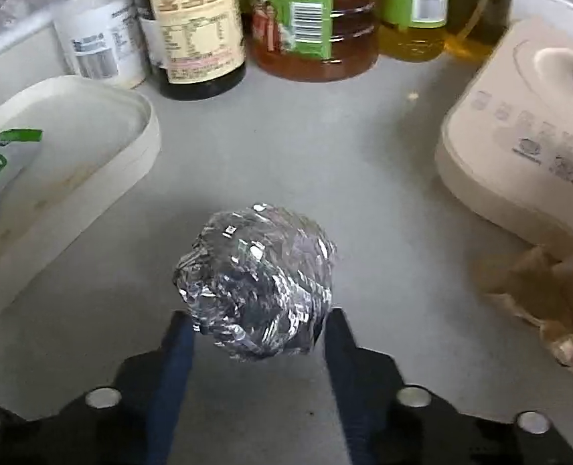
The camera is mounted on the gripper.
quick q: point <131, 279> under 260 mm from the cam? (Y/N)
Y

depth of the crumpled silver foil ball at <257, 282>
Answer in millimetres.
107

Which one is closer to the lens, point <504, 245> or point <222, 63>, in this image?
point <504, 245>

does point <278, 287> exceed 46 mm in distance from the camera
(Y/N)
Y

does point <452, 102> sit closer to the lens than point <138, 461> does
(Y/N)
N

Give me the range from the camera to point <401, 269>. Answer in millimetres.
154

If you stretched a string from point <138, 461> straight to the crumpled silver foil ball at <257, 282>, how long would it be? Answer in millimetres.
56

